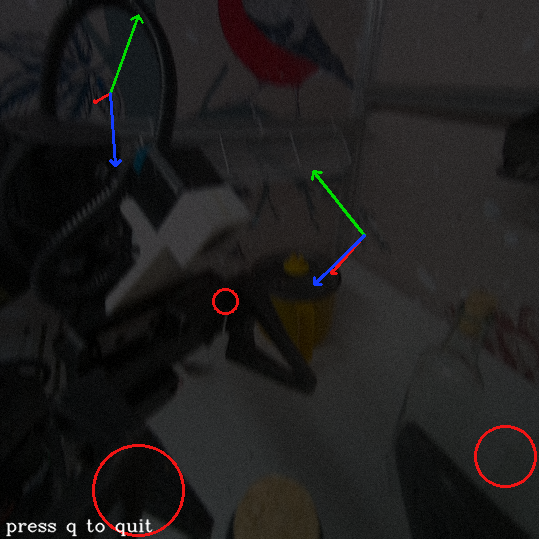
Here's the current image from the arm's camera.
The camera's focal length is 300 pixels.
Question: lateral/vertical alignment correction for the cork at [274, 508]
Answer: left: 0.0cm, then down: 0.3cm

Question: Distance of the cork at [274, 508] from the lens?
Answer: 8.2cm

